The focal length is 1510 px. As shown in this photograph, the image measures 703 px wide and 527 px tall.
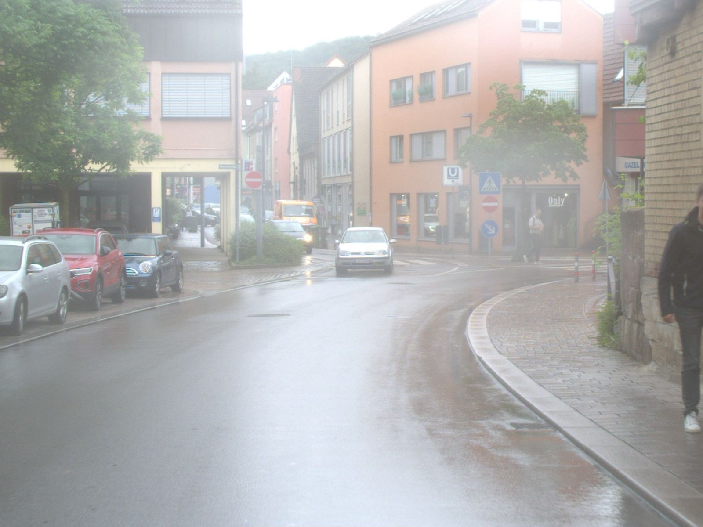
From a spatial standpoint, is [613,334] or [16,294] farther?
[16,294]

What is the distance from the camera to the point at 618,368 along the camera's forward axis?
16.3 metres

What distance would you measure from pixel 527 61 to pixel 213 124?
1939 centimetres

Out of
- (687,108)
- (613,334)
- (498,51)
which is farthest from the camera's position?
(498,51)

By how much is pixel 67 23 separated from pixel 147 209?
138 feet

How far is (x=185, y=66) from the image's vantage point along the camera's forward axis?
51445mm

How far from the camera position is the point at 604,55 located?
220 feet

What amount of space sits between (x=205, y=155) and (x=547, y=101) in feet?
40.3

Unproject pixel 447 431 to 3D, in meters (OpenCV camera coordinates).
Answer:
(0.74, 1.29, 11.62)

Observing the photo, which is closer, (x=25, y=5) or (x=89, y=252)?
(x=25, y=5)

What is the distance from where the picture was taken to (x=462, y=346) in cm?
5773

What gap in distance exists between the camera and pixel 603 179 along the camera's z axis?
67345 mm

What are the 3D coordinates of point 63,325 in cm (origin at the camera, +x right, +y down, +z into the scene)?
(-481, 103, 2507)

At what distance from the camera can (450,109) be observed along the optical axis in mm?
70416

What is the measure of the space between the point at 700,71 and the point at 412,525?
739 centimetres

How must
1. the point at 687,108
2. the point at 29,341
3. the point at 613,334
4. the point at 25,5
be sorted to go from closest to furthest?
the point at 687,108 → the point at 25,5 → the point at 613,334 → the point at 29,341

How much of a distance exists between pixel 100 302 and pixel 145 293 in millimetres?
6252

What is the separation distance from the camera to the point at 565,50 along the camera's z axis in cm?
6654

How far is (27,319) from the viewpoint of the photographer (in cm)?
2243

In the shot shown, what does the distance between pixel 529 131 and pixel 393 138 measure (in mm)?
25347

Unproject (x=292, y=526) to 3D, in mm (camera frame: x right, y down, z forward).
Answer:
(-308, 1371, 7897)

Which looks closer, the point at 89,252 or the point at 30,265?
the point at 30,265

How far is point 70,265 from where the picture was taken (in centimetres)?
2502
